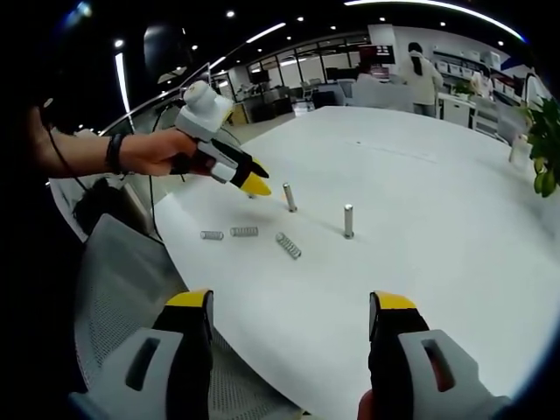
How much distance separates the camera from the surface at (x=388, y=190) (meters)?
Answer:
0.328
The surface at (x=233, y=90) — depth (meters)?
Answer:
4.949
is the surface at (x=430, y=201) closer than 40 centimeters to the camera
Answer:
yes
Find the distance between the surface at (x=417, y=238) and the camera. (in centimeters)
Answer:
23.2
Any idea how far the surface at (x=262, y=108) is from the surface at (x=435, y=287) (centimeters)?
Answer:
537.8
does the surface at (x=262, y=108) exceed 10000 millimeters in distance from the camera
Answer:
no
